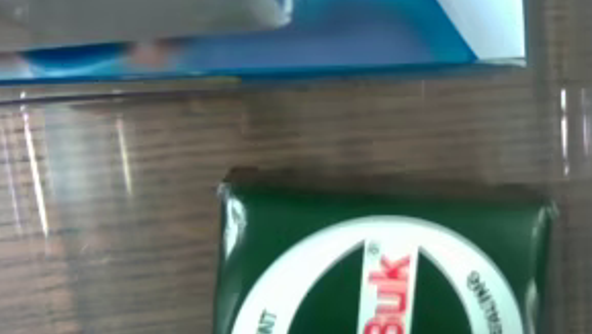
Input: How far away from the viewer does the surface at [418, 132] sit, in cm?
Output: It's roughly 14.8 centimetres from the lens.
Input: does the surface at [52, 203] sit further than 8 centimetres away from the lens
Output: Yep
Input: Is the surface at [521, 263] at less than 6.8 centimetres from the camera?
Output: Nope
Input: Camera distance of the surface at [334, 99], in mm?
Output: It's 148 millimetres away.
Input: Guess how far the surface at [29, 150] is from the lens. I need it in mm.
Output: The depth is 152 millimetres.
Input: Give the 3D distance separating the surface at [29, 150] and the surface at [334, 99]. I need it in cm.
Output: Looks like 6.4 centimetres.
